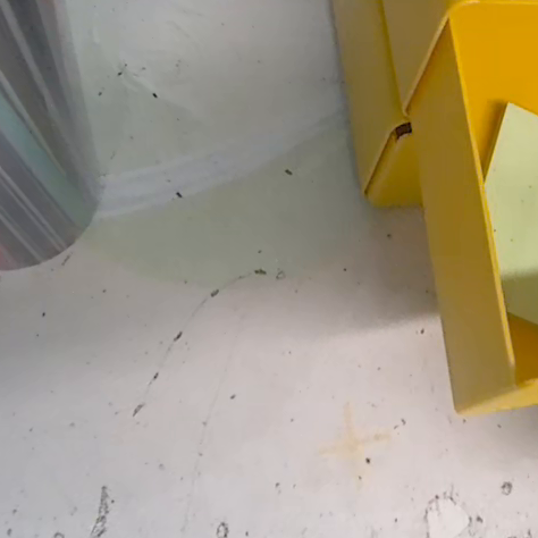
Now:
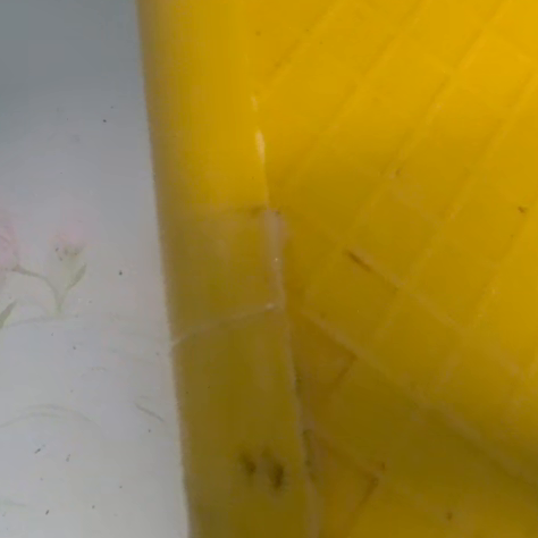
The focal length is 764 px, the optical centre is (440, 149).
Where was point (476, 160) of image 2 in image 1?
out of view
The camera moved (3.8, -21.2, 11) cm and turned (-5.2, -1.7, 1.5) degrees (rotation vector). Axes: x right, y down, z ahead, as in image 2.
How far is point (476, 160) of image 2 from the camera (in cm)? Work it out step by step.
Same point in image 1: out of view, so can't triangulate
Depth by eye ≈ 10.8 cm
